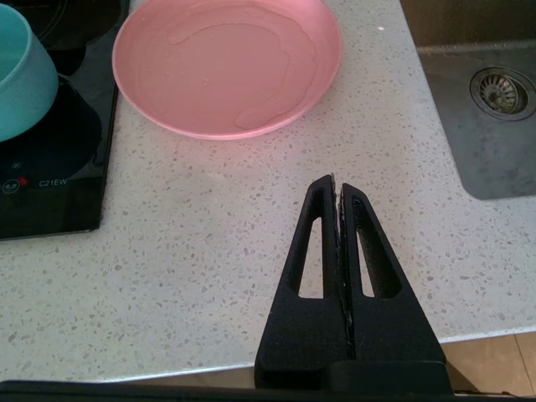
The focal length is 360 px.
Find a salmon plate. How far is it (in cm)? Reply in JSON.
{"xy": [227, 64], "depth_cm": 35.2}
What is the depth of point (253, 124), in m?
0.319
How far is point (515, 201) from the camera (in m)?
0.298
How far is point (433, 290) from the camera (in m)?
0.266
